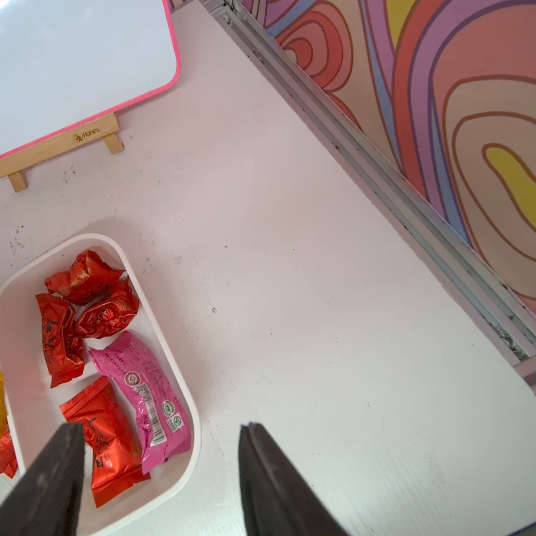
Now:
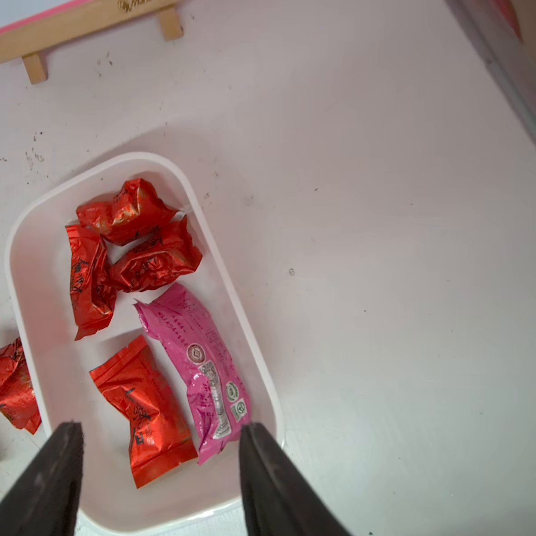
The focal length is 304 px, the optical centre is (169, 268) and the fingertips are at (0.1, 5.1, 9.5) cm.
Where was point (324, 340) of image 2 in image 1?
[243, 360]
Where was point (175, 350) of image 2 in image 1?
[122, 380]
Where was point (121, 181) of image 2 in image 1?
[76, 255]
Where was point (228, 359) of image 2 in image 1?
[164, 383]
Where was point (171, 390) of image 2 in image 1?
[127, 418]
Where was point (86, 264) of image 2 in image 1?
[55, 324]
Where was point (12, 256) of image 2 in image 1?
out of view
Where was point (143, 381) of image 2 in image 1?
[104, 412]
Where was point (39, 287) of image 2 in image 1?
[18, 347]
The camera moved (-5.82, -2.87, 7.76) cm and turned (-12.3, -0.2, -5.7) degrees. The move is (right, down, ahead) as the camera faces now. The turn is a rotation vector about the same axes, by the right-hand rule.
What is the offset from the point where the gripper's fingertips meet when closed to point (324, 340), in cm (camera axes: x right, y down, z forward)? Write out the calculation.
Match in image 1: (243, 360)
Lens distortion: small
With the camera's turn undone = (243, 360) rotated by (12.3, 0.2, 5.7) degrees = (235, 299)
Parallax in x = 235 - 324 = -89 px
Pixels from centre = 235 - 169 = 66 px
Depth = (focal length * move right - pixels from centre * move ahead) / parallax = (304 * (-5.82) - 66 * 7.76) / (-89) = (-1769.28 - 512.16) / (-89) = -2281.44 / (-89) = 25.6 cm
Right of the camera ≈ 13.1 cm
Down from the camera ≈ 5.6 cm
From the fingertips = (right, down, depth) - fingertips = (13.1, 5.6, 25.6) - (0.1, 5.1, 9.5) = (13.0, 0.5, 16.1) cm
Would the fingertips close on that exact spot? no
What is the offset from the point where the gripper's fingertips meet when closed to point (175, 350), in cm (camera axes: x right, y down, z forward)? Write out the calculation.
Match in image 1: (122, 380)
Lens distortion: small
With the camera's turn undone = (122, 380) rotated by (12.3, 0.2, 5.7) degrees = (118, 306)
Parallax in x = 118 - 175 = -57 px
Pixels from centre = 118 - 169 = -51 px
Depth = (focal length * move right - pixels from centre * move ahead) / parallax = (304 * (-5.82) - (-51) * 7.76) / (-57) = (-1769.28 - (-395.76)) / (-57) = -1373.52 / (-57) = 24.1 cm
Right of the camera ≈ 0.5 cm
Down from the camera ≈ 6.0 cm
From the fingertips = (right, down, depth) - fingertips = (0.5, 6.0, 24.1) - (0.1, 5.1, 9.5) = (0.4, 0.9, 14.6) cm
Would the fingertips close on that exact spot? no
